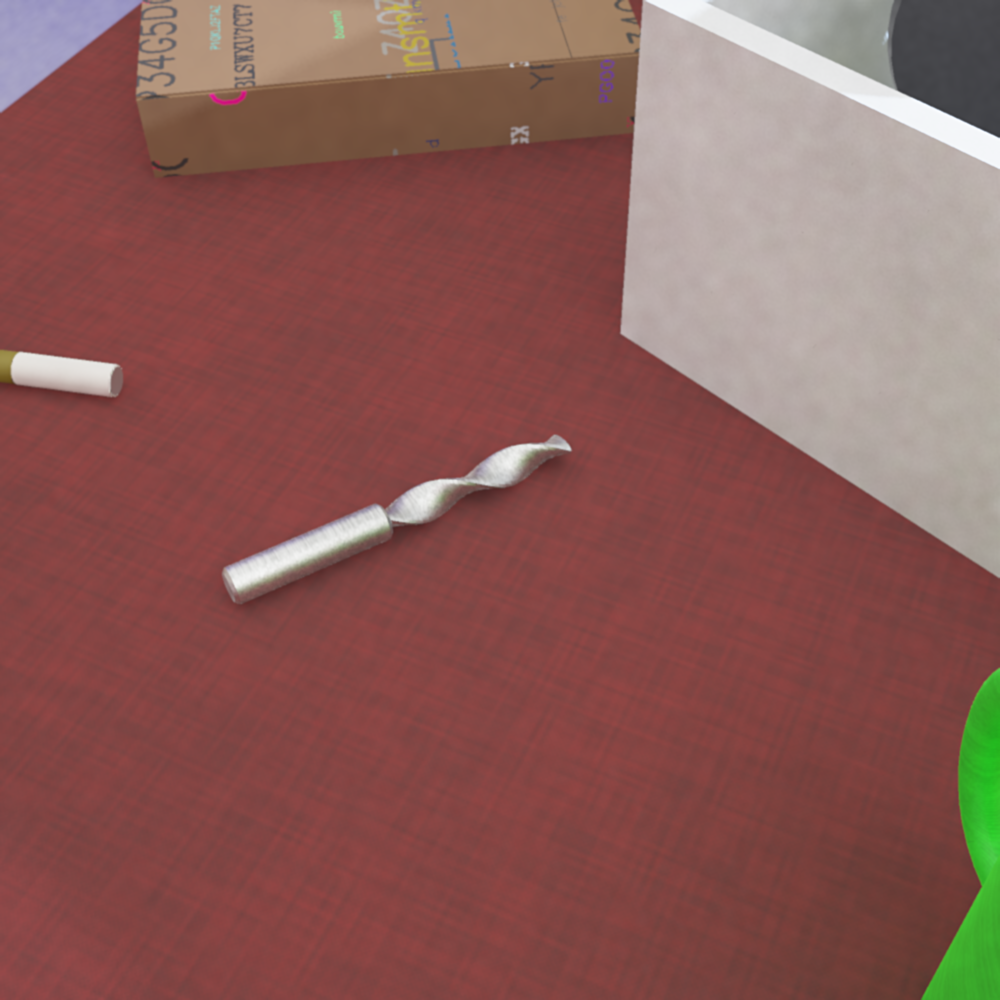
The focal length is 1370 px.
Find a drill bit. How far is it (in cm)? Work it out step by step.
Location: (379, 522)
Edge pixels: (227, 587), (565, 442)
Span in pixels = sqrt((565 - 227)^2 + (587 - 442)^2) = 368 px
True span ≈ 11.0 cm
Distance from the camera = focal length * true span / span in pixels = 1370 * 11.0 / 368 = 41.0 cm
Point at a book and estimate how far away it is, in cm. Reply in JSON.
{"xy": [377, 78], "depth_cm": 50.9}
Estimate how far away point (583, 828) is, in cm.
33.8
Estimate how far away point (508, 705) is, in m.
0.363
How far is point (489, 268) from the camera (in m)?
0.486
